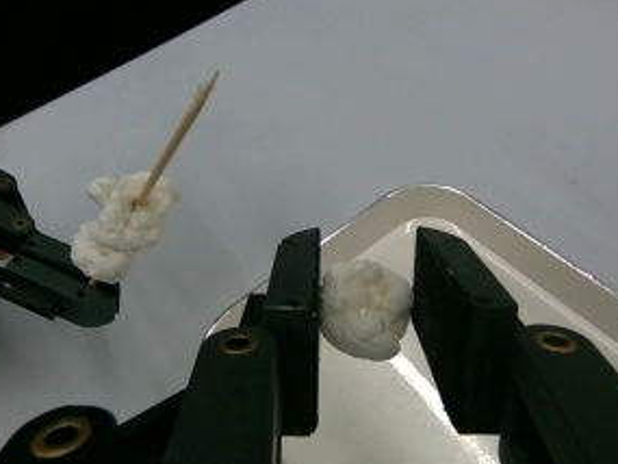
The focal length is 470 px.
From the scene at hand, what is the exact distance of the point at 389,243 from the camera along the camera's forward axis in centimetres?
23.7

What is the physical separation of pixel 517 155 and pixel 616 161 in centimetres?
4.8

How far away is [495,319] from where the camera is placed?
0.229 feet

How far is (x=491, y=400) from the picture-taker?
0.241 ft

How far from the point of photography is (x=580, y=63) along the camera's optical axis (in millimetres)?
288

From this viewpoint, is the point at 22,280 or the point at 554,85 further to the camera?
the point at 554,85

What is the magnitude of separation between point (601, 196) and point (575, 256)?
0.040 metres

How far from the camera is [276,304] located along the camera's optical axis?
76 millimetres

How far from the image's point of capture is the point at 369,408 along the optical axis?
18.7 centimetres

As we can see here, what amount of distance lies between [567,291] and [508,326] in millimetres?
141

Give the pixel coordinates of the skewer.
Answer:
(178,139)

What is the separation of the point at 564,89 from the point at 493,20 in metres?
0.099

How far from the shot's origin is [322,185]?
28.0cm

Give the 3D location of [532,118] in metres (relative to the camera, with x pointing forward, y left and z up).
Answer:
(0.269, -0.131, 0.066)

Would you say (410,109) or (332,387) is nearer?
(332,387)

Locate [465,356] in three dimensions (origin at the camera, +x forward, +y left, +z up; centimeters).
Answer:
(7.3, -2.5, -2.0)

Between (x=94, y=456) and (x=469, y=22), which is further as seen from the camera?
(x=469, y=22)

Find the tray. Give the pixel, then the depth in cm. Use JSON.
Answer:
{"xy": [567, 269], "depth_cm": 18.5}

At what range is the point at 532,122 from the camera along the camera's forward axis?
26.7cm
